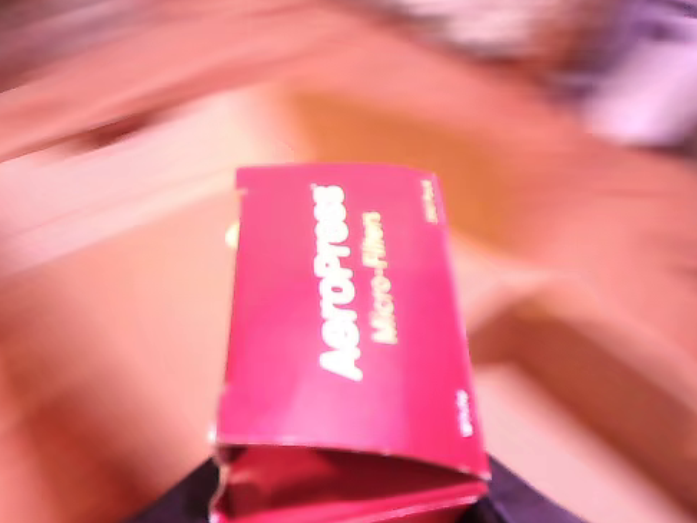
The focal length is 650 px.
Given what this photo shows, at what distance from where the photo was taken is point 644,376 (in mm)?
303

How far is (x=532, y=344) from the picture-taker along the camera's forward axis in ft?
1.11

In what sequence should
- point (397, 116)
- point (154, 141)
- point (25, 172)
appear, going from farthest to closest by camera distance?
point (397, 116), point (154, 141), point (25, 172)

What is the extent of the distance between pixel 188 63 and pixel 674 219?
1.318ft

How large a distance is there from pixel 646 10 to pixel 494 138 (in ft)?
0.52

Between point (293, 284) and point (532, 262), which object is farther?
point (532, 262)

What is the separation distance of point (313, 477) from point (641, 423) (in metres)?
0.27

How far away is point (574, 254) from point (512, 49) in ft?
0.86

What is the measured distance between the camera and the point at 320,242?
0.11 meters

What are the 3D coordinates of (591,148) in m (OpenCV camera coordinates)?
(0.197, -0.092, 0.544)

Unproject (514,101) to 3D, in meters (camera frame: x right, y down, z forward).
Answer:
(0.144, -0.140, 0.584)

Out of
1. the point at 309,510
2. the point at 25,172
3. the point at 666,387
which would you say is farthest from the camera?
the point at 25,172

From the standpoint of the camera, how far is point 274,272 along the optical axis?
101 mm

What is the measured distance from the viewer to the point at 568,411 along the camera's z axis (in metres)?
0.34

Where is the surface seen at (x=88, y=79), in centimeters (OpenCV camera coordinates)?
(-20.6, -14.4, 51.6)

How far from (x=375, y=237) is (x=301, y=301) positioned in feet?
0.06

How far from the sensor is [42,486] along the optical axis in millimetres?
280

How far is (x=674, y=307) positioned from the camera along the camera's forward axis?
41.8cm

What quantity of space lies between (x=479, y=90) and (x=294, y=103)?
0.17 m

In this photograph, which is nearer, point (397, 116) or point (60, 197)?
point (60, 197)

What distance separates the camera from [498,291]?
32.1 centimetres

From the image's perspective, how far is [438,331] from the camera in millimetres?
97

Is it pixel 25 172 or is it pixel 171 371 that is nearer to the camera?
pixel 171 371
